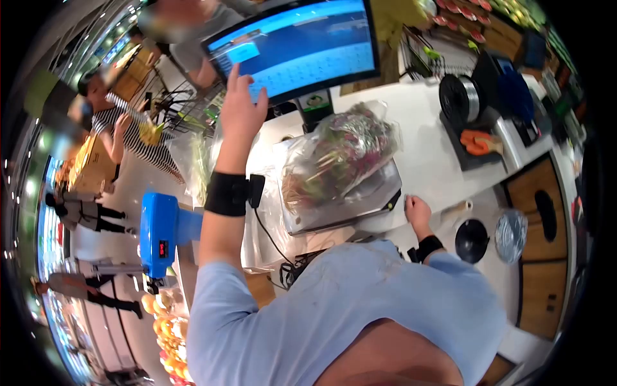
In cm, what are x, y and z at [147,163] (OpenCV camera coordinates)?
(-102.0, -17.5, 105.7)

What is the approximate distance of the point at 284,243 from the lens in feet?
2.119

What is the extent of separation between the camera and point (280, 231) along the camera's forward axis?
0.673 meters

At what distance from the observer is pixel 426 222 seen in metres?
0.522

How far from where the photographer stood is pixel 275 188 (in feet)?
2.382

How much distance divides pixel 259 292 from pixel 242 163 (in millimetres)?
926

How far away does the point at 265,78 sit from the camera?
406 millimetres

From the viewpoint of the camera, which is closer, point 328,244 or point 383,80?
point 328,244

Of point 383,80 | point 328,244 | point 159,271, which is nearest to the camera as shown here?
point 159,271

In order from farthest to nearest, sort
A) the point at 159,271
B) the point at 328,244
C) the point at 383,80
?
the point at 383,80 > the point at 328,244 > the point at 159,271

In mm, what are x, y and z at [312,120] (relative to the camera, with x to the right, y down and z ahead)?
(52, -241, 672)

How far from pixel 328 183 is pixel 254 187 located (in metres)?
0.187

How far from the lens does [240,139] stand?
33.2cm

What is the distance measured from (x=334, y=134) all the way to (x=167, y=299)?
0.844 meters

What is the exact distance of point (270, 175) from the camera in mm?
738

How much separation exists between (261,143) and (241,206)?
53.2 cm

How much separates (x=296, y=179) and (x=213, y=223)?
0.233 metres

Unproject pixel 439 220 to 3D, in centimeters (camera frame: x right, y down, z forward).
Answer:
(115.2, 25.2, 128.6)

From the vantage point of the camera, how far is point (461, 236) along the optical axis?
1.126m

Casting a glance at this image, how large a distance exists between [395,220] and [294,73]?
1.851 ft

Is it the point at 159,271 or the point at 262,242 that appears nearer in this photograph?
the point at 159,271

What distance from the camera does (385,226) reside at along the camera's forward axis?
63.4 cm
